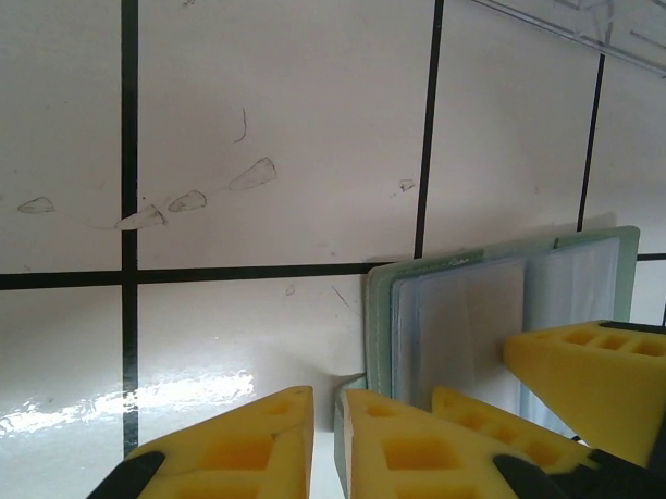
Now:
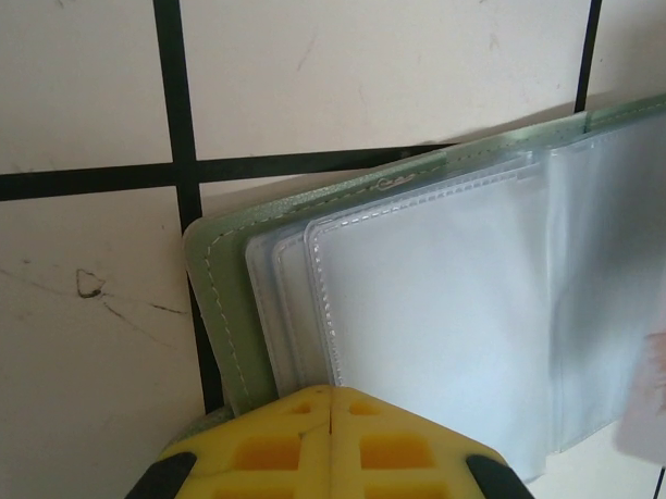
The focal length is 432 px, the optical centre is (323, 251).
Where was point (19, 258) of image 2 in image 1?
[354, 299]
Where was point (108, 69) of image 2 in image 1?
[400, 221]
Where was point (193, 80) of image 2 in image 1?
[426, 226]
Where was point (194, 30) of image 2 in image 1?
[430, 206]
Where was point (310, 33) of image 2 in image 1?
[469, 207]
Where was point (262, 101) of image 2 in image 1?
[448, 236]
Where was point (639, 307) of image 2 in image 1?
hidden
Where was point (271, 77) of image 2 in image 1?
[453, 226]
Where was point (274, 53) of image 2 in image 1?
[455, 216]
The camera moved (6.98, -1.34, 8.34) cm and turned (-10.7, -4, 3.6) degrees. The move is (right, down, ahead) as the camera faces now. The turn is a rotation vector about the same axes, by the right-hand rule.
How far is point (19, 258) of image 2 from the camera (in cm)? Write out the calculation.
Match in image 1: (354, 299)
Lens distortion: small
With the camera's turn undone = (354, 299) rotated by (10.7, 4, -3.6) degrees = (385, 215)
Parallax in x = 385 - 19 = 366 px
Pixels from centre = 385 - 323 = 62 px
Depth = (focal length * move right - pixels from centre * move ahead) / parallax = (432 * 6.98 - 62 * 8.34) / 366 = (3015.36 - 517.08) / 366 = 2498.28 / 366 = 6.8 cm
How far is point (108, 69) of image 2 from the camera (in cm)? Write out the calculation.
Match in image 1: (400, 221)
Lens distortion: small
With the camera's turn undone = (400, 221) rotated by (10.7, 4, -3.6) degrees = (430, 131)
Parallax in x = 430 - 108 = 322 px
Pixels from centre = 430 - 323 = 107 px
Depth = (focal length * move right - pixels from centre * move ahead) / parallax = (432 * 6.98 - 107 * 8.34) / 322 = (3015.36 - 892.38) / 322 = 2122.98 / 322 = 6.6 cm
